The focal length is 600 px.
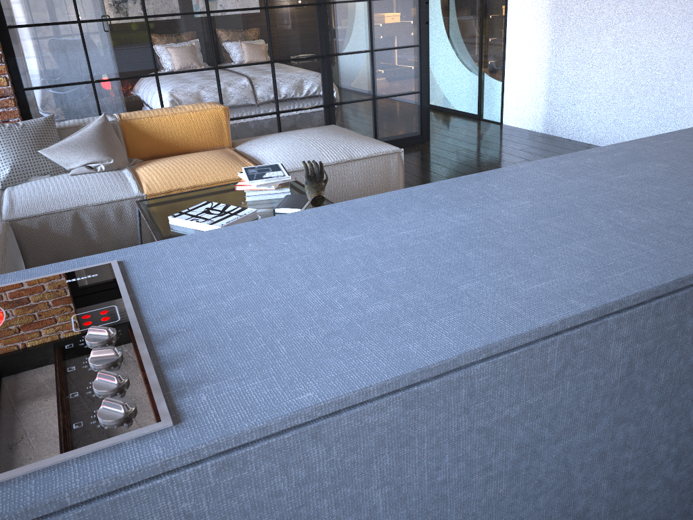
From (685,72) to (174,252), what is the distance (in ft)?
13.6

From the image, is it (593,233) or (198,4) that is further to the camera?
(198,4)

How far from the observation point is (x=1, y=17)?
12.1ft

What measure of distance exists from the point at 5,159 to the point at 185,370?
122 inches

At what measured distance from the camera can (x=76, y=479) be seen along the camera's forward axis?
0.56 meters

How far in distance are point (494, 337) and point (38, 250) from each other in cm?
279

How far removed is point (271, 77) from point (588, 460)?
162 inches

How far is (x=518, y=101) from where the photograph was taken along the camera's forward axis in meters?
5.55

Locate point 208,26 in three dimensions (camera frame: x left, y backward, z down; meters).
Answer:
(0.97, -4.22, -1.67)

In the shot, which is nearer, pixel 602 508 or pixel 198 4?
pixel 602 508

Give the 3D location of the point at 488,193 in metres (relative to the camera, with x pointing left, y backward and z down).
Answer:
(-0.29, -1.25, -0.15)

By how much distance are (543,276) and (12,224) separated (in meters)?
2.77

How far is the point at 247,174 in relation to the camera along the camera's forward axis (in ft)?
9.19

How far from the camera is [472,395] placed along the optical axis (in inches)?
29.1

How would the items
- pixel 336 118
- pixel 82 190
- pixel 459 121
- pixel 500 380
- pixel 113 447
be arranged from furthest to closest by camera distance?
pixel 459 121 > pixel 336 118 > pixel 82 190 > pixel 500 380 > pixel 113 447

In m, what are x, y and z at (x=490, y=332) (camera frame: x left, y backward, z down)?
(-0.18, -0.75, 0.09)

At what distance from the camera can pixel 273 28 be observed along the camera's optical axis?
14.5 feet

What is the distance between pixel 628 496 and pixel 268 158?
300 cm

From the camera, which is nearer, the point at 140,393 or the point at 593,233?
the point at 140,393

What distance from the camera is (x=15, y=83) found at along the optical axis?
383 centimetres

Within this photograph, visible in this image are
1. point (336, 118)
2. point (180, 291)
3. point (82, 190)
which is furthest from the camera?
point (336, 118)

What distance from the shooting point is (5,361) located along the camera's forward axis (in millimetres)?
752

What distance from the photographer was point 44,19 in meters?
3.79
